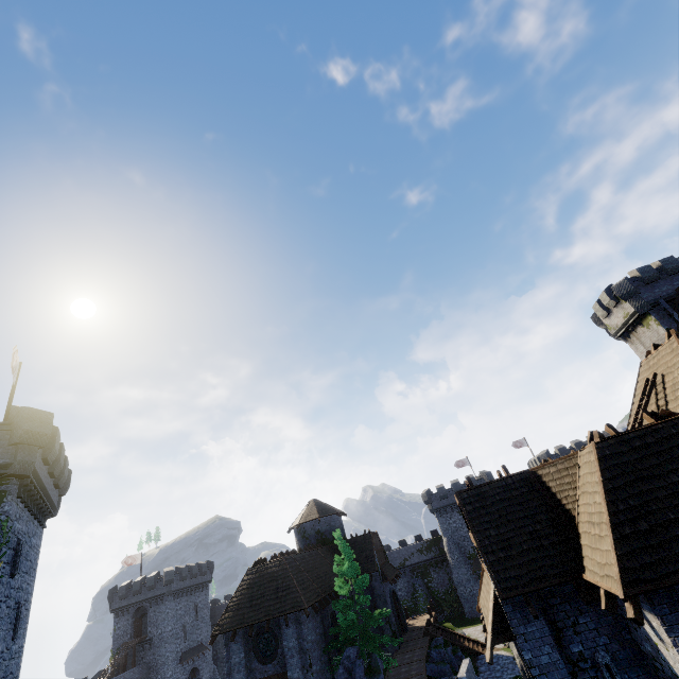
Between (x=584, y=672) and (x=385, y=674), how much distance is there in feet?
72.3

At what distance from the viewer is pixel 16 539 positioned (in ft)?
55.4

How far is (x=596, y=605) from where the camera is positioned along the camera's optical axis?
33.4 feet

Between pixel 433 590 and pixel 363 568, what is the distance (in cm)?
2990

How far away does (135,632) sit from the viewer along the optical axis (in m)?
50.5

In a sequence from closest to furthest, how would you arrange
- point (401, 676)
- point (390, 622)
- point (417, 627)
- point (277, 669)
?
point (277, 669)
point (401, 676)
point (390, 622)
point (417, 627)

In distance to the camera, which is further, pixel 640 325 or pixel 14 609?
pixel 640 325

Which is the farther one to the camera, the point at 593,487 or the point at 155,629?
the point at 155,629

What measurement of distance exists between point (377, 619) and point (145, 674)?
45723 millimetres

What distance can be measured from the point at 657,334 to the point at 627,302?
388 centimetres

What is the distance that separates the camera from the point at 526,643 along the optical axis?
1011cm

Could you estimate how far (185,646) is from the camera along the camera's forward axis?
50.4m

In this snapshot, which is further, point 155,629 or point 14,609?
point 155,629

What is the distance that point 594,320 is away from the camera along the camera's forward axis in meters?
39.6

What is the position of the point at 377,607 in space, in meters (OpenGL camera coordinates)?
(3.47, -24.65, -31.23)

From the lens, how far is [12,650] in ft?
56.6

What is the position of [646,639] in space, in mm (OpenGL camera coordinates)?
(7902, -7711, -8734)

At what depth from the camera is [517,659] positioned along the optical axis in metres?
11.7

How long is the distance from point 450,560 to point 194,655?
134 feet

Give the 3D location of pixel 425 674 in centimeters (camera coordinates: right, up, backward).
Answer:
(579, -2241, -2273)

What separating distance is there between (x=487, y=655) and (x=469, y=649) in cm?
2626

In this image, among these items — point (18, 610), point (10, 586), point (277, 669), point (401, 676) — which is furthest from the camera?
point (401, 676)

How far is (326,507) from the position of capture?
38.1 m
